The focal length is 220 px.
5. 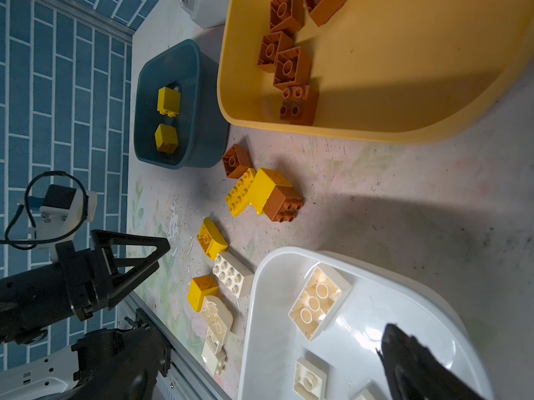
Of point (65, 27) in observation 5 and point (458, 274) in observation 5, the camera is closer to point (458, 274) in observation 5.
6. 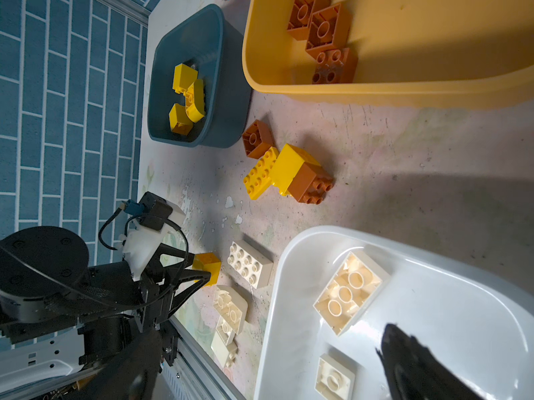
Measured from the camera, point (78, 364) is 385 mm away.
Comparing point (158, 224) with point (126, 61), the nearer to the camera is point (158, 224).
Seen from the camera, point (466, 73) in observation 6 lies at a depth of 159 mm.
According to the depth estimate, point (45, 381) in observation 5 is 358 mm from the camera.
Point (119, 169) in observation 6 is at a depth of 714 mm.
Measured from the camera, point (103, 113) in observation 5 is 706 mm away.
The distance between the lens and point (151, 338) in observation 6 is 85 mm.
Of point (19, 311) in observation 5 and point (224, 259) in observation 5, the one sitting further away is point (224, 259) in observation 5.
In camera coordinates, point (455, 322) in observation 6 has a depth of 152 mm.
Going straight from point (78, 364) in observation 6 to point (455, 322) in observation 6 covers 554 mm.
